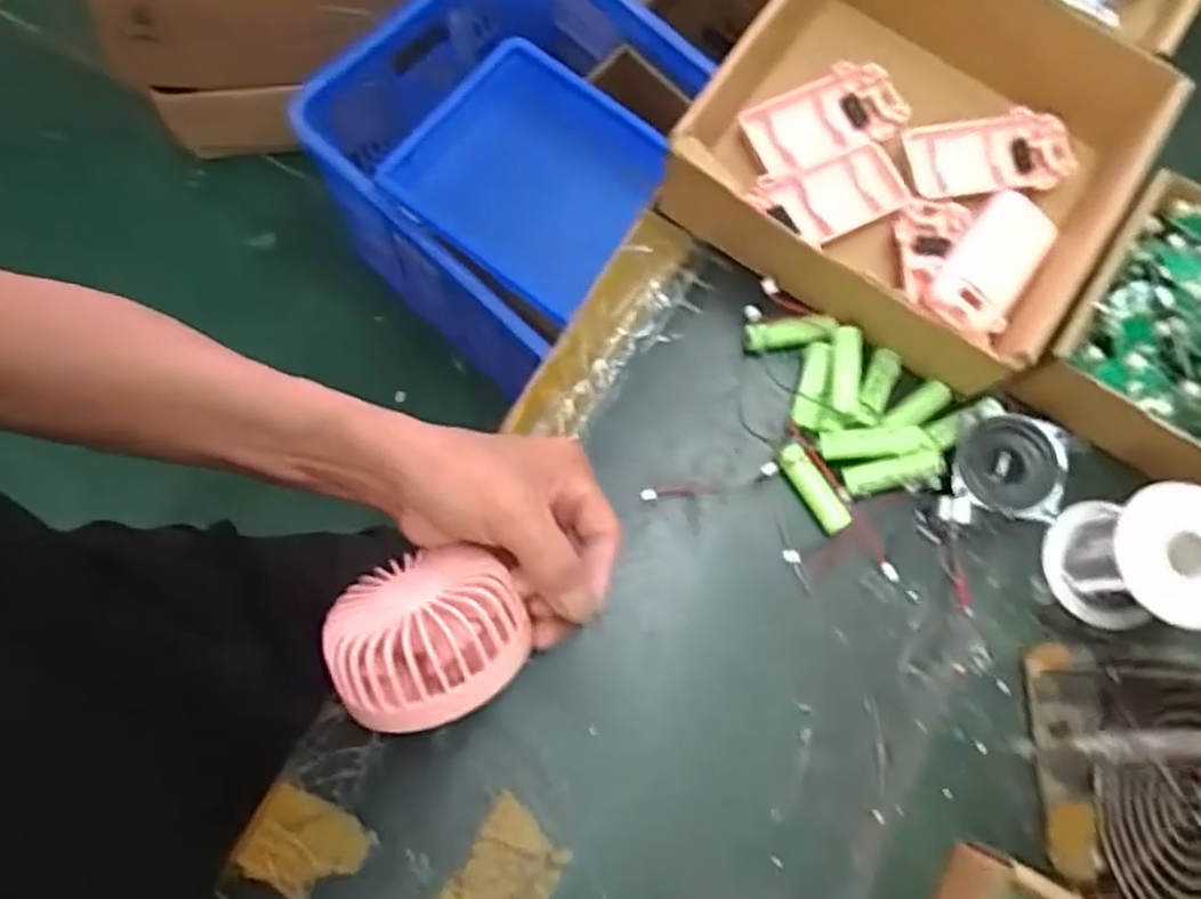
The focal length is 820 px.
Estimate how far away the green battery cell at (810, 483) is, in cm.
43.7
